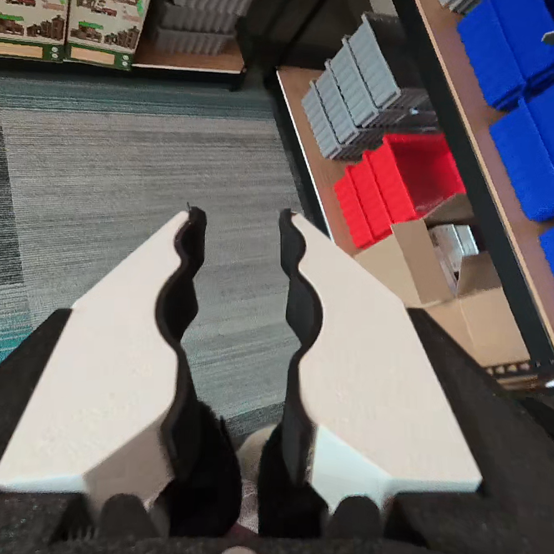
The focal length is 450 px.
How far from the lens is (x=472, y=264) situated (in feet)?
4.00

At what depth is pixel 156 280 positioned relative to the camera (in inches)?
3.99

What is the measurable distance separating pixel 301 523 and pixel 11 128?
1.30 meters

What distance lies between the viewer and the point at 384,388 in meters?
0.08

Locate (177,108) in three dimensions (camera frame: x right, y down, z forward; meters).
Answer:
(-0.345, -0.572, 1.480)

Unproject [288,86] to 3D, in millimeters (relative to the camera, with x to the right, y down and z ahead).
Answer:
(33, -703, 1636)

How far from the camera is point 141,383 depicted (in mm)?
77

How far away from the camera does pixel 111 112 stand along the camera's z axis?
1.36 m

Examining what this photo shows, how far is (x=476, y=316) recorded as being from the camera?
3.922 feet

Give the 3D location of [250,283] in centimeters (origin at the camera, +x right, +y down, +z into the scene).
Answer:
(-9.3, 2.1, 141.0)

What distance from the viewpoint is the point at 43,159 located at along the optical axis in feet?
3.96

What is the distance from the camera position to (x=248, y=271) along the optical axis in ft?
4.66

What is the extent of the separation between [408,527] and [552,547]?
0.67 inches

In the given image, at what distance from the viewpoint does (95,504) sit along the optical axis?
0.205 ft
